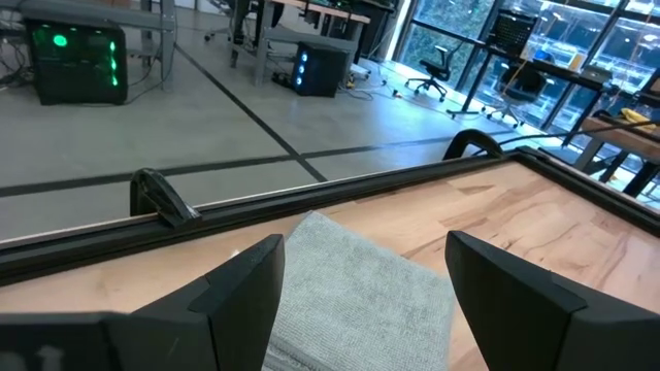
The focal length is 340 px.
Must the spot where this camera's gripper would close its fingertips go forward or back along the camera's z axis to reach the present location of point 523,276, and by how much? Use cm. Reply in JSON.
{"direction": "back", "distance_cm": 3.8}

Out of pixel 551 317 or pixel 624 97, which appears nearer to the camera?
pixel 551 317

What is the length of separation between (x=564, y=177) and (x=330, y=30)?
325.9cm

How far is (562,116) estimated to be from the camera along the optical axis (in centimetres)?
384.1

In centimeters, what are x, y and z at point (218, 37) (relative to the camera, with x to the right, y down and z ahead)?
(-147.1, -193.4, 424.1)

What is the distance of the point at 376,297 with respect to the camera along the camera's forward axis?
10.63 inches

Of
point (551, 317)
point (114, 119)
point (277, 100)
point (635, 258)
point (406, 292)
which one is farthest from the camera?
point (277, 100)

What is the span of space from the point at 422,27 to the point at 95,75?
14.045 feet

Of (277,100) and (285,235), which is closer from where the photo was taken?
(285,235)

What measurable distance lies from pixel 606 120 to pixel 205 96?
2.663 metres

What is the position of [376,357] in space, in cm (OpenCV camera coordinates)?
(2.9, 11.3, 22.4)

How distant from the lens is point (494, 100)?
171.10 inches

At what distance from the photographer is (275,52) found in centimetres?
350.9

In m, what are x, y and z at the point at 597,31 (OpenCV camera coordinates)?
(2.832, -1.689, 3.543)

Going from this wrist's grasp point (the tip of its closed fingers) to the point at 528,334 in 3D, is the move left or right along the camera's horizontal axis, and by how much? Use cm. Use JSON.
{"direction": "right", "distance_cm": 2.9}

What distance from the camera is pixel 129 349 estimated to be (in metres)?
0.039

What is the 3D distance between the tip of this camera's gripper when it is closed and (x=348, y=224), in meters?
0.261

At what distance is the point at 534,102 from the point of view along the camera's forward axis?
13.179 ft

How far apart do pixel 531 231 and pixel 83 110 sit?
246.1 cm

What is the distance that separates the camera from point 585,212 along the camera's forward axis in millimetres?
590

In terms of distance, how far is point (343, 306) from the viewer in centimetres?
25.4

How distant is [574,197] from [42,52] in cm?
260.7

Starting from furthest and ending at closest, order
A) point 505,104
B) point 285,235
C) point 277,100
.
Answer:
point 505,104 > point 277,100 > point 285,235

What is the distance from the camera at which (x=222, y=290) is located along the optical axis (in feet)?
0.220

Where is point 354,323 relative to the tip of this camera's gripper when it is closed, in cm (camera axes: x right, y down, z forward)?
(0.5, 7.9, 13.4)

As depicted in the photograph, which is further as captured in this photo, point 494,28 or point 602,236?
point 494,28

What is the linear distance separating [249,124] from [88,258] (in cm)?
232.3
